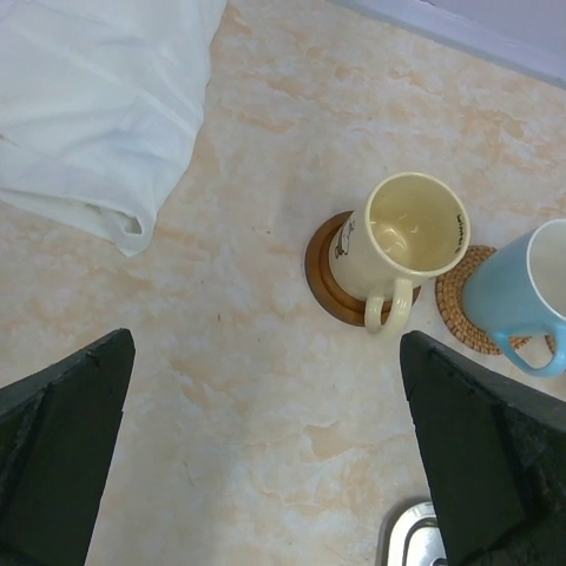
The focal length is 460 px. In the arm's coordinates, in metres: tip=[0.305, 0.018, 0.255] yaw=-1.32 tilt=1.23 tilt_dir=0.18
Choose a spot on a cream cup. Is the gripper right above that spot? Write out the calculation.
Cream cup: pixel (412, 236)
Spot straight below the gripper: (218, 407)
Offset right in the image: about 0.160 m
Offset up in the image: about 0.143 m
Image right, in the arm's axes = (cos(yaw), sin(yaw)) = (cos(-1.32), sin(-1.32)) = (0.248, -0.969)
Image up, in the arm's axes = (-sin(yaw), cos(yaw)) = (0.969, 0.248)
Move = offset right * image right + offset up * image up = 0.160 * (0.248, -0.969) + 0.143 * (0.969, 0.248) = (0.178, -0.120) m
Target = tip + move = (0.305, 0.018) + (0.178, -0.120) = (0.483, -0.102) m
Length of the move = sqrt(0.178^2 + (-0.120)^2) = 0.215 m
Lined up (within 0.02 m)? 0.215 >= 0.02, so no
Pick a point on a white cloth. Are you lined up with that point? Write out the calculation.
White cloth: pixel (81, 105)
Spot straight below the gripper: (218, 407)
Offset right in the image: about -0.129 m
Offset up in the image: about 0.249 m
Image right, in the arm's axes = (cos(yaw), sin(yaw)) = (cos(-1.32), sin(-1.32)) = (0.248, -0.969)
Image up, in the arm's axes = (-sin(yaw), cos(yaw)) = (0.969, 0.248)
Move = offset right * image right + offset up * image up = -0.129 * (0.248, -0.969) + 0.249 * (0.969, 0.248) = (0.209, 0.187) m
Target = tip + move = (0.305, 0.018) + (0.209, 0.187) = (0.514, 0.205) m
Length of the move = sqrt(0.209^2 + 0.187^2) = 0.280 m
Lined up (within 0.02 m)? 0.280 >= 0.02, so no
